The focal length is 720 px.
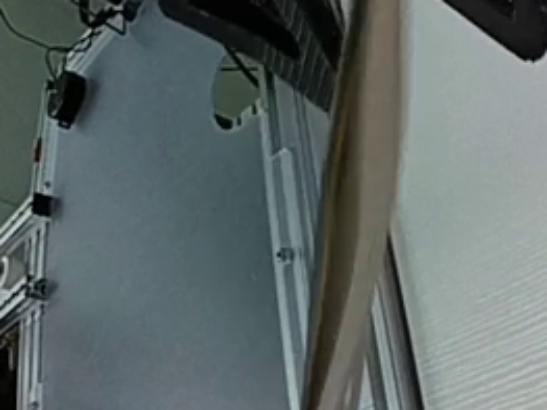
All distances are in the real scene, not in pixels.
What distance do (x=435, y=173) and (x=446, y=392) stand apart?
13.4 centimetres

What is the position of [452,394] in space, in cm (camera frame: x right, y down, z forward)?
(9.7, 10.5, 37.7)

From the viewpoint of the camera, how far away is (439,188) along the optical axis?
1.395 feet

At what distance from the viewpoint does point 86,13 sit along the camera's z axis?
2.860 feet

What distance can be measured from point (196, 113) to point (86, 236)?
21.8cm

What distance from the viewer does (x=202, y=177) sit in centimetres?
62.3

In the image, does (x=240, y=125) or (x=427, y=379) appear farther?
(x=240, y=125)

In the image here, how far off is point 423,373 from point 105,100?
0.590 meters

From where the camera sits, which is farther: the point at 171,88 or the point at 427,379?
the point at 171,88

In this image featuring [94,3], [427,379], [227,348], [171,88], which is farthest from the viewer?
[94,3]

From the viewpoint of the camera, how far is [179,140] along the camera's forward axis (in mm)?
671

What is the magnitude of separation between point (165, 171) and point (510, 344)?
15.98 inches

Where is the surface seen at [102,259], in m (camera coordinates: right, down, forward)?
(-0.179, 0.057, 0.737)

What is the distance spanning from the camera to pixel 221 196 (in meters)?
0.589

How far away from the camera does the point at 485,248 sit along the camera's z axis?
0.386 m

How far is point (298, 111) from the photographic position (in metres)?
0.538

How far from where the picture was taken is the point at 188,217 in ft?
2.047

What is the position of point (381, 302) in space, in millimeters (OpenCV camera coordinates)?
(64, 59, 424)

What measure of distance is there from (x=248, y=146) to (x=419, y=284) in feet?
0.700

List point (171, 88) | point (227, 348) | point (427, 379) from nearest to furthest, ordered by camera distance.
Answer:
1. point (427, 379)
2. point (227, 348)
3. point (171, 88)

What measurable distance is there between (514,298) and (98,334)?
458 mm

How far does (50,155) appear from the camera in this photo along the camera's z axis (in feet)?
3.130

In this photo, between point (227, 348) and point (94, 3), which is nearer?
point (227, 348)
